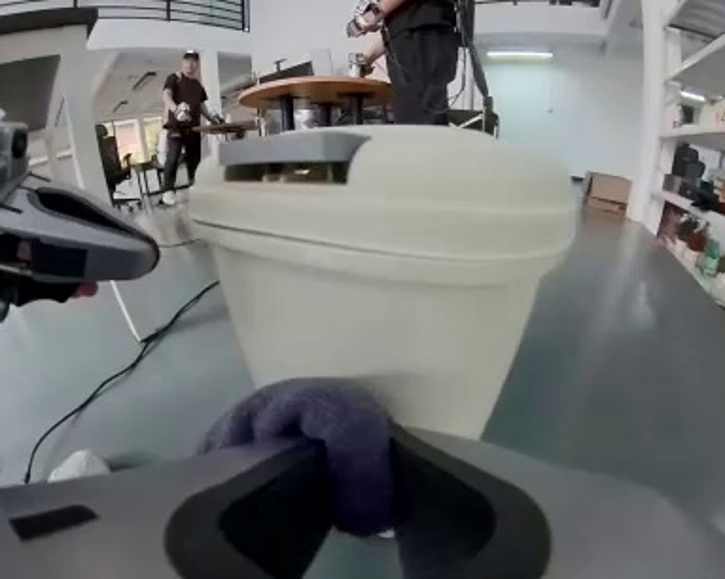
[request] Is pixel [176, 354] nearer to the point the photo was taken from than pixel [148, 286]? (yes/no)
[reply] yes
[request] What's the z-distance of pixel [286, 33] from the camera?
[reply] 142 inches.
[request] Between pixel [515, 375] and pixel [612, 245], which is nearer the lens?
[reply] It looks like pixel [515, 375] is nearer.
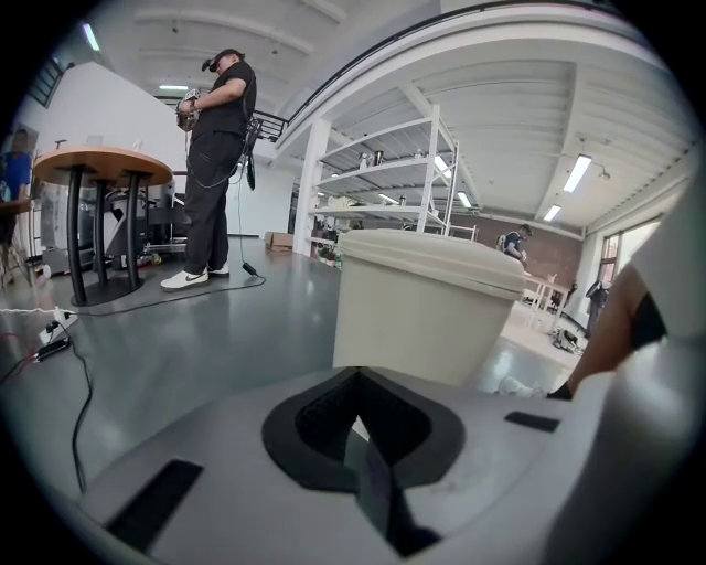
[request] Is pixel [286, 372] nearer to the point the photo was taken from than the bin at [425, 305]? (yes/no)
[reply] no
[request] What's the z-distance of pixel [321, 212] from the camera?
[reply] 89 inches.
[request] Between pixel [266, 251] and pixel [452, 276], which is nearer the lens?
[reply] It looks like pixel [452, 276] is nearer.
